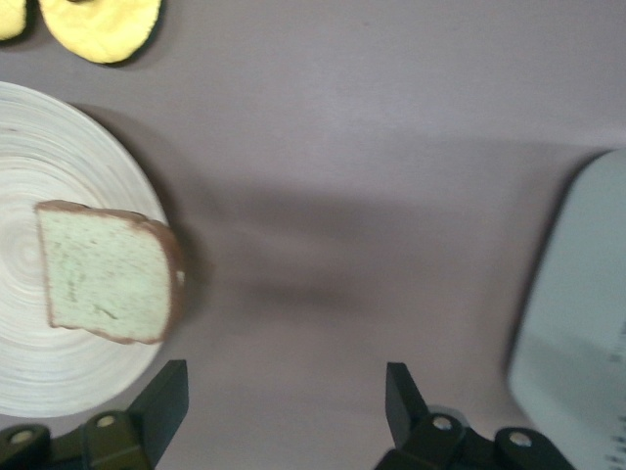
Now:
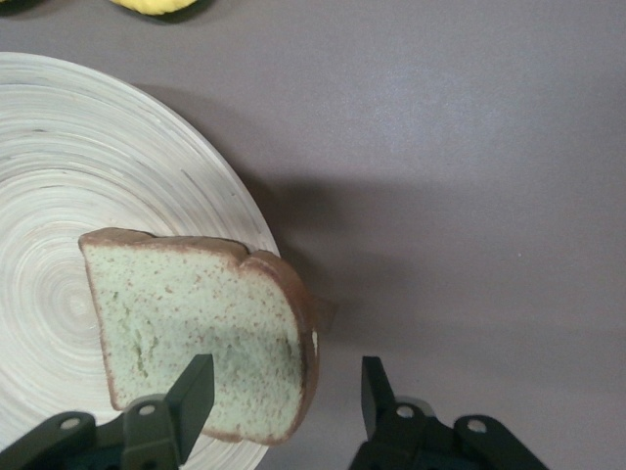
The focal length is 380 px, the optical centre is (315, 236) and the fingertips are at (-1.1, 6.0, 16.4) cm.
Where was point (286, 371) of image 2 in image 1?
[161, 294]
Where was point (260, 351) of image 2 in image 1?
[147, 281]
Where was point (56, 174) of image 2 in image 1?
[21, 160]
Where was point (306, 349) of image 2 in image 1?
[173, 280]
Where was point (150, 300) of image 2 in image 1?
[80, 248]
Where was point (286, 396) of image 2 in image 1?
[160, 310]
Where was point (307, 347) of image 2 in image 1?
[174, 279]
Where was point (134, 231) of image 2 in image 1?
[74, 203]
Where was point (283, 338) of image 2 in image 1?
[159, 273]
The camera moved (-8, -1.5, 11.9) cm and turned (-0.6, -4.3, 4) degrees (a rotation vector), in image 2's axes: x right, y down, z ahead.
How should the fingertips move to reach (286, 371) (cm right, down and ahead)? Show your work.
Match in image 1: (161, 294)
Lens distortion: small
Without the rotation = (161, 294) rotated by (0.6, 4.3, -4) degrees = (198, 298)
Shift in x = 198 − 286 = -88 px
Pixels from centre = 198 − 315 = -117 px
Depth = (focal length × move right − pixels from centre × move ahead) ÷ shift = (380 × (-8) − (-117) × 11.9) ÷ (-88) = (-3040 − (-1392.3)) ÷ (-88) = -1647.7 ÷ (-88) = 18.7 cm
Right of the camera = (x − centre x) × depth ÷ focal length = (286 − 315) × 18.7 ÷ 380 = -1.4 cm
Down from the camera = (y − centre y) × depth ÷ focal length = (371 − 236) × 18.7 ÷ 380 = 6.6 cm
From the fingertips = (right, down, depth) − fingertips = (-1.4, 6.6, 18.7) − (-1.1, 6.0, 16.4) = (-0.3, 0.6, 2.3) cm
If I closed now, would that point be between the fingertips? no
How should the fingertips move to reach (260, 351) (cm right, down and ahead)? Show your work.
Match in image 1: (147, 281)
Lens distortion: small
Without the rotation = (147, 281) rotated by (0.6, 4.3, -4) degrees = (183, 286)
Shift in x = 183 − 260 = -77 px
Pixels from centre = 183 − 315 = -132 px
Depth = (focal length × move right − pixels from centre × move ahead) ÷ shift = (380 × (-8) − (-132) × 11.9) ÷ (-77) = (-3040 − (-1570.8)) ÷ (-77) = -1469.2 ÷ (-77) = 19.1 cm
Right of the camera = (x − centre x) × depth ÷ focal length = (260 − 315) × 19.1 ÷ 380 = -2.8 cm
Down from the camera = (y − centre y) × depth ÷ focal length = (351 − 236) × 19.1 ÷ 380 = 5.8 cm
From the fingertips = (right, down, depth) − fingertips = (-2.8, 5.8, 19.1) − (-1.1, 6.0, 16.4) = (-1.7, -0.2, 2.7) cm
If I closed now, would that point be between the fingertips? no
